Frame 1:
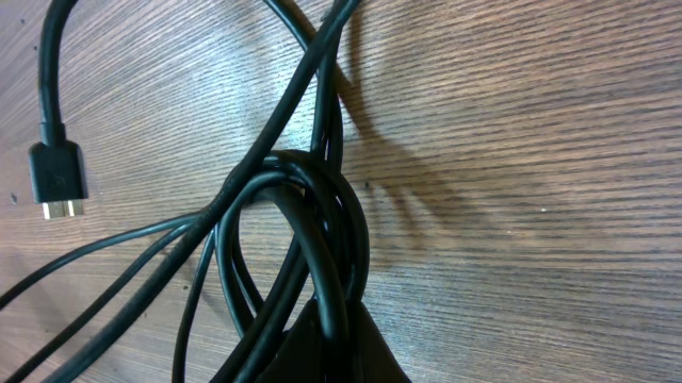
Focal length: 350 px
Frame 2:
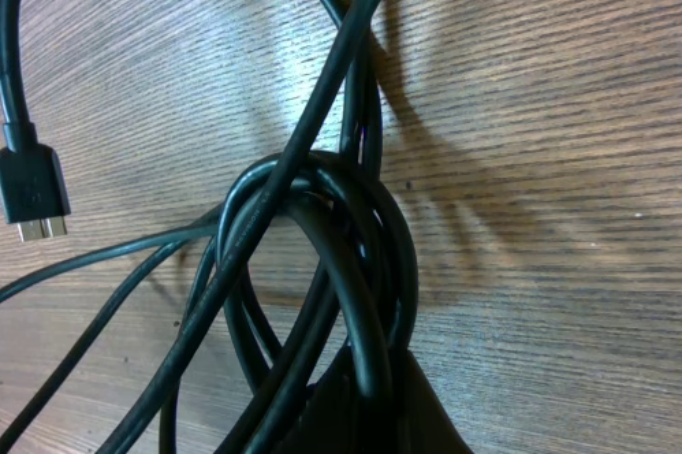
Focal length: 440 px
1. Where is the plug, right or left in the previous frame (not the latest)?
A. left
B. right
A
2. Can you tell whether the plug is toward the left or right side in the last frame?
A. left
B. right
A
